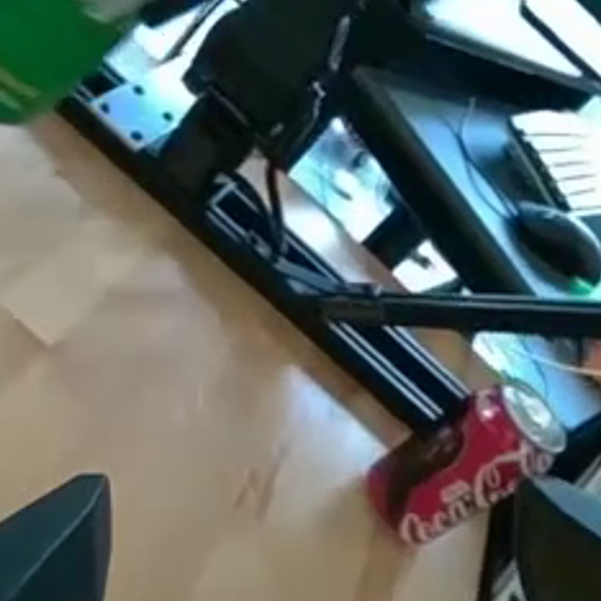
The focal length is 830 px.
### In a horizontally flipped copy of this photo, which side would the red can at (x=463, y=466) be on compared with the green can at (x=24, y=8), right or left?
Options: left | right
left

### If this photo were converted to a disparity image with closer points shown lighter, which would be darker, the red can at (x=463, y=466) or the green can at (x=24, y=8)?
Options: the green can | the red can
the red can

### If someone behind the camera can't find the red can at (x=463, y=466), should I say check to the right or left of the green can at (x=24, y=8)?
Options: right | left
right

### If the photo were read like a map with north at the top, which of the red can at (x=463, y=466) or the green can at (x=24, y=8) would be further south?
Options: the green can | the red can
the red can

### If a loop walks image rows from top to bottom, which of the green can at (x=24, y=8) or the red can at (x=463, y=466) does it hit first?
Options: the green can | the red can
the green can

